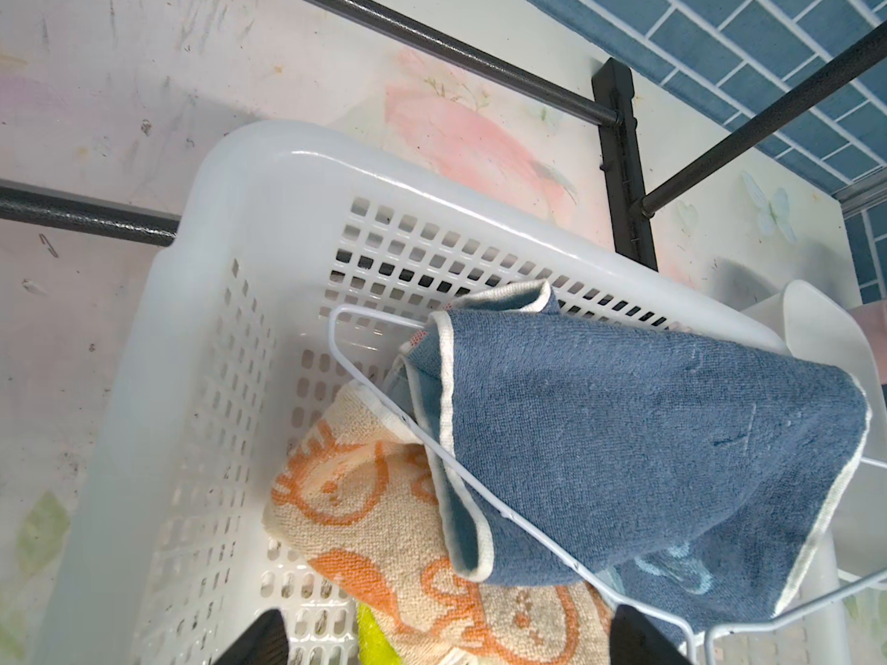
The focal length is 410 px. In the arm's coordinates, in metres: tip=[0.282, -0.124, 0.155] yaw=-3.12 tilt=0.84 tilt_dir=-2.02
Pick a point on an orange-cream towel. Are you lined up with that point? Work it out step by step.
Orange-cream towel: at (370, 534)
Going straight down, the gripper lands at: (366, 569)
Error right in the image ~ 0.002 m
Error up in the image ~ 0.011 m
Image right, in the arm's axes = (cos(yaw), sin(yaw)) = (cos(-3.12), sin(-3.12)) = (-1.000, -0.022)
Image up, in the arm's axes = (-sin(yaw), cos(yaw)) = (0.022, -1.000)
Move = error right * image right + error up * image up = 0.002 * (-1.000, -0.022) + 0.011 * (0.022, -1.000) = (-0.002, -0.011) m
New position = tip + move = (0.282, -0.124) + (-0.002, -0.011) = (0.280, -0.135) m
Distance to move = sqrt((-0.002)**2 + (-0.011)**2) = 0.011 m
Lined up (within 0.02 m)? 0.011 < 0.02, so yes
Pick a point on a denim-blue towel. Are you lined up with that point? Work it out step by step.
Denim-blue towel: at (636, 432)
Going straight down, the gripper lands at: (366, 569)
Error right in the image ~ 0.128 m
Error up in the image ~ 0.052 m
Image right, in the arm's axes = (cos(yaw), sin(yaw)) = (cos(-3.12), sin(-3.12)) = (-1.000, -0.022)
Image up, in the arm's axes = (-sin(yaw), cos(yaw)) = (0.022, -1.000)
Move = error right * image right + error up * image up = 0.128 * (-1.000, -0.022) + 0.052 * (0.022, -1.000) = (-0.127, -0.055) m
New position = tip + move = (0.282, -0.124) + (-0.127, -0.055) = (0.155, -0.179) m
Distance to move = sqrt((-0.127)**2 + (-0.055)**2) = 0.138 m
Lined up (within 0.02 m)? 0.138 >= 0.02, so no
